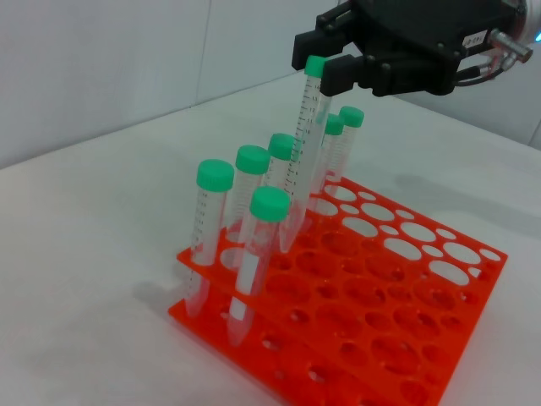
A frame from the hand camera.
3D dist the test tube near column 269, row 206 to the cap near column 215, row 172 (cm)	3.9
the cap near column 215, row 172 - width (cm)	2.0
